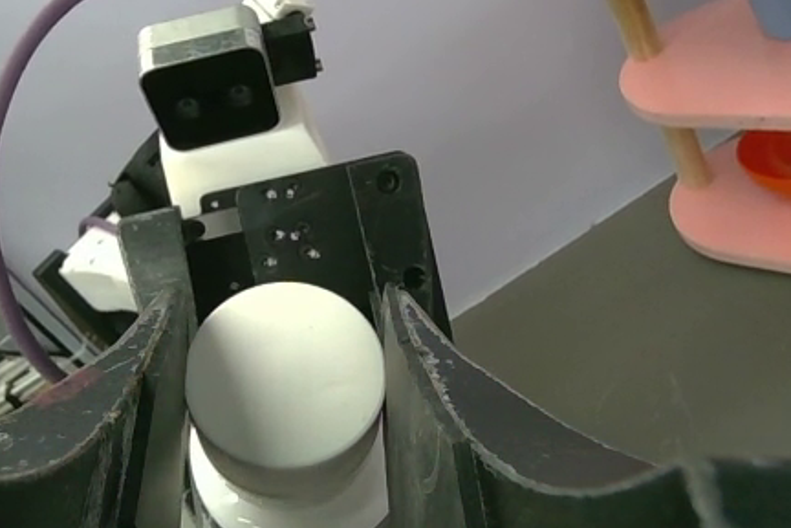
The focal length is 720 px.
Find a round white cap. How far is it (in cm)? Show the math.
Position in the image: (286, 385)
Opposite edges: (284, 283), (284, 470)
Apparent size = 470 - 283 = 187 px
True size: about 3.6 cm
Depth = focal length * true size / apparent size = 720 * 3.6 / 187 = 13.9 cm
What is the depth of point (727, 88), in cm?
58.1
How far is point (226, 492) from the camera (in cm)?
15.2
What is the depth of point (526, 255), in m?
0.879
